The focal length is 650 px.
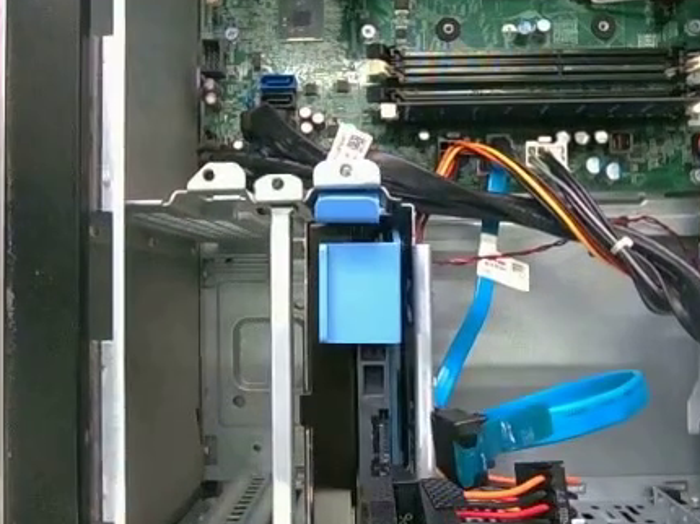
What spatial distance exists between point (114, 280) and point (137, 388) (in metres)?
0.075

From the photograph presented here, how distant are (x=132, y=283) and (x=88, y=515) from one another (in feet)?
0.286

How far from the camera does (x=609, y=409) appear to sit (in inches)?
7.28

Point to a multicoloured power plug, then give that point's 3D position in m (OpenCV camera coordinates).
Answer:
(508, 487), at (0.044, 0.062, 0.178)

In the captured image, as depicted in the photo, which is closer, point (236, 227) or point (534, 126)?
point (236, 227)

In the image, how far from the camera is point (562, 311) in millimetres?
323

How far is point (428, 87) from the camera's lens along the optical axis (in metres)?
0.308

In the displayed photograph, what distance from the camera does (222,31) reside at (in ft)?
1.043

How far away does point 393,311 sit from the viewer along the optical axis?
0.169m

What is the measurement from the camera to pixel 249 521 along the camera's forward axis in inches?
9.63

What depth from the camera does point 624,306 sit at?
32.2 cm

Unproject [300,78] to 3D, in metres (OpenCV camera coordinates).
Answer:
(-0.024, -0.089, 0.315)

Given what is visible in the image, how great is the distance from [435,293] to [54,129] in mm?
208

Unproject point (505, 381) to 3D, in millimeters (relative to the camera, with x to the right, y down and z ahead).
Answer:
(78, 60, 322)

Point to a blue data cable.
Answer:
[549, 407]

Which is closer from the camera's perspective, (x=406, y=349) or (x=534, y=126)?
(x=406, y=349)

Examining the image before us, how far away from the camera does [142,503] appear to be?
217mm

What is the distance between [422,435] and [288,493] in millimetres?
39

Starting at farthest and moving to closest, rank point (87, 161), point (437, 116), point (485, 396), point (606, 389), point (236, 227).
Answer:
point (485, 396) → point (437, 116) → point (236, 227) → point (606, 389) → point (87, 161)
